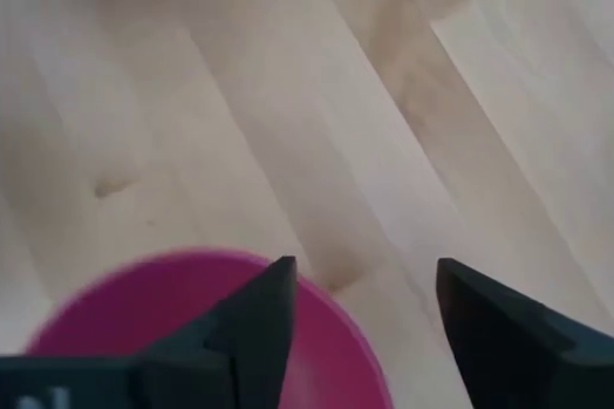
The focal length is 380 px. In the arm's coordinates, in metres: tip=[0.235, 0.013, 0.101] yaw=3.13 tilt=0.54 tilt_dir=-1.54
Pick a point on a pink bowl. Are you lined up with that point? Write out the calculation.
Pink bowl: pixel (325, 400)
Where the gripper would land: (360, 278)
Gap right in the picture ~ -0.020 m
Gap up in the picture ~ -0.065 m
Picture right, in the arm's axes = (cos(yaw), sin(yaw)) = (cos(3.13), sin(3.13)) = (-1.000, 0.012)
Picture up, in the arm's axes = (-sin(yaw), cos(yaw)) = (-0.012, -1.000)
Move = gap right * picture right + gap up * picture up = -0.020 * (-1.000, 0.012) + (-0.065) * (-0.012, -1.000) = (0.021, 0.065) m
Goal = tip + move = (0.235, 0.013) + (0.021, 0.065) = (0.256, 0.078) m
Length of the move = sqrt(0.021**2 + 0.065**2) = 0.068 m
Lined up (within 0.02 m)? 0.068 >= 0.02, so no
